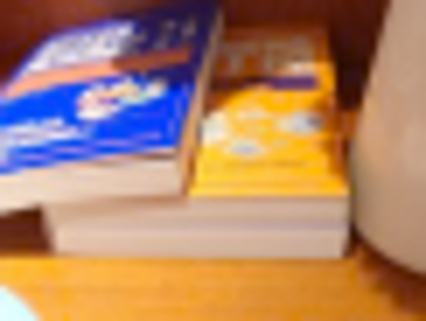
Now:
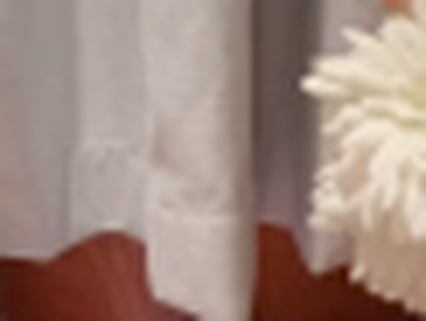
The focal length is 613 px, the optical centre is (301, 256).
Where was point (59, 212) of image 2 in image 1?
out of view
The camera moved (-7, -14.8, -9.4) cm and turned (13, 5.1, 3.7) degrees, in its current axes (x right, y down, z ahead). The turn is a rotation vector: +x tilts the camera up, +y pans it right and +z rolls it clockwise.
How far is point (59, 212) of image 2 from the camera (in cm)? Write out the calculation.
Same point in image 1: out of view, so can't triangulate
Depth ≈ 41.8 cm
